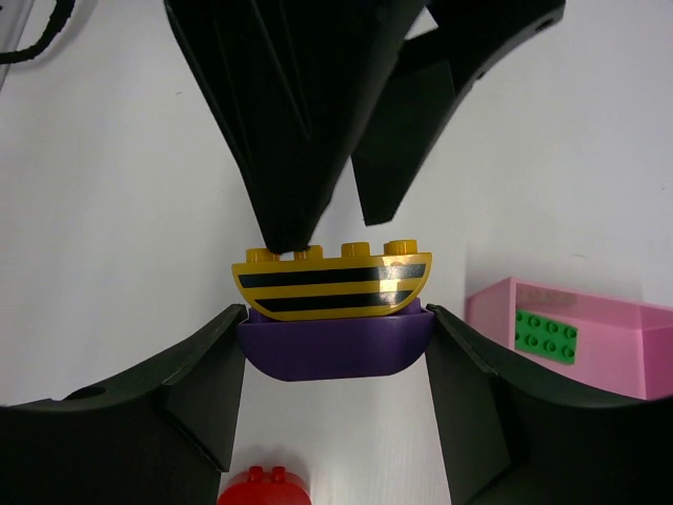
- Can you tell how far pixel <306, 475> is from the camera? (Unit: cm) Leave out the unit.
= 29.7
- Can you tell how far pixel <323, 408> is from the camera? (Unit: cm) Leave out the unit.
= 31.1
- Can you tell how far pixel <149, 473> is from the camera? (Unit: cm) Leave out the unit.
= 7.0
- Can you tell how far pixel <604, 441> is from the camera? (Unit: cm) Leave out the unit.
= 4.9
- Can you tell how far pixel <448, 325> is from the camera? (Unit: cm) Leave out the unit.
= 12.1
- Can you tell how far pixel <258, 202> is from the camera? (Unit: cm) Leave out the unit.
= 12.1
